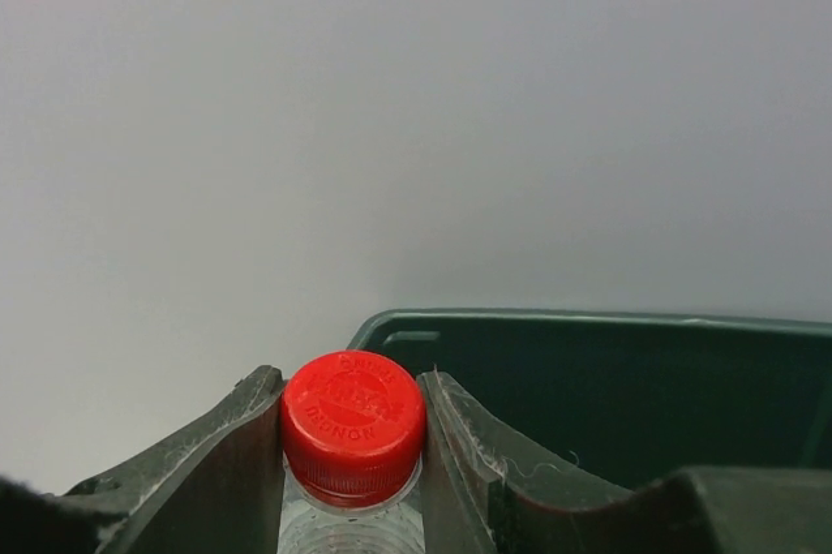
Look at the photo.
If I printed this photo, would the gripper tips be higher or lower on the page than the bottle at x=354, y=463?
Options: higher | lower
higher
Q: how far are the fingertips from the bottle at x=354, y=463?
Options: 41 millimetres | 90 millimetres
41 millimetres
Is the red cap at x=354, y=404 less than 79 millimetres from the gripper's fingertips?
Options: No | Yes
Yes
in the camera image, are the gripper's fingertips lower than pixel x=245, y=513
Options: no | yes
no
